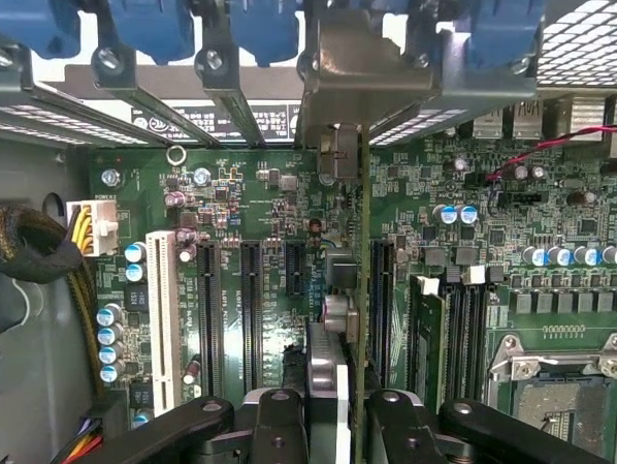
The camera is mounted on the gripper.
Q1. Tell me which of the motherboard at [264, 202] and the point at [229, 56] sits nearer to the lens.
A1. the point at [229, 56]

Q2. From this vantage point, how far off is the processor socket at [562, 389]?
A2. roughly 8.1 inches

Q3. Camera distance of the point at [549, 382]?
A3. roughly 8.0 inches

Q4. How far from the point at [382, 282] is the motherboard at [264, 202]?
A4. roughly 2.6 inches

Q5. Between the point at [229, 56] and the processor socket at [562, 389], what's the distance?
A5. roughly 8.8 inches

Q6. Estimate depth: the point at [468, 433].
A6. roughly 3.6 inches

Q7. What's the z-distance of the point at [382, 282] from the camera?
A7. roughly 7.4 inches

